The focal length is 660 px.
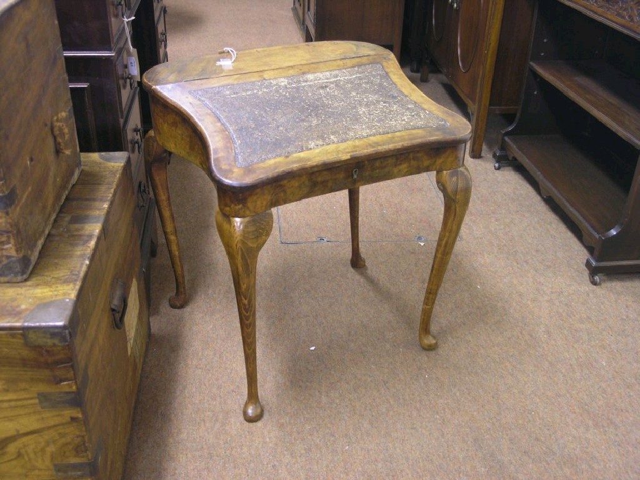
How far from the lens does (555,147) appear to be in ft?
8.30

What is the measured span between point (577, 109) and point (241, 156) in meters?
1.83

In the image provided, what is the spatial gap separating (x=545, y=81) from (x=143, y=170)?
1549mm

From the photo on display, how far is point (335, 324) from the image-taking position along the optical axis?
5.93 ft

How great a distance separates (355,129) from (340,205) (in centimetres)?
103

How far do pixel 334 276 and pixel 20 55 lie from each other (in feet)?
3.74

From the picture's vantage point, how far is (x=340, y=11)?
10.4ft

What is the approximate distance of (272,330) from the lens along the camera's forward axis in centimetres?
178

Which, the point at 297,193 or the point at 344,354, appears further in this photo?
the point at 344,354

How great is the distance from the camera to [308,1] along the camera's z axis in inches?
138

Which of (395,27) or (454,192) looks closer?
(454,192)

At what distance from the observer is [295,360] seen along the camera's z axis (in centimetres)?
169

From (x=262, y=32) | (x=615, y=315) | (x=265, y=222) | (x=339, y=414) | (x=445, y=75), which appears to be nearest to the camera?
(x=265, y=222)

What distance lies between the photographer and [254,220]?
1.24m

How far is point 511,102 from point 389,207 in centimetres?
82

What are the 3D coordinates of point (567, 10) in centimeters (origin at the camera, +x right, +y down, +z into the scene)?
(90, -83, 238)

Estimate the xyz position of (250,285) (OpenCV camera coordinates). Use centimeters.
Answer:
(-14, 9, 132)

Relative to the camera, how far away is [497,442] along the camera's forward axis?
1479 millimetres

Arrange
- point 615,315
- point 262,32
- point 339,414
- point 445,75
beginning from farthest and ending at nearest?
point 262,32 > point 445,75 > point 615,315 > point 339,414

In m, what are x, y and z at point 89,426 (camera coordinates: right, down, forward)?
(-0.39, 0.32, 1.12)

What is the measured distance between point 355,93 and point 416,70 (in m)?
2.17

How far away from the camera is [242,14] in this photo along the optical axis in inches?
172
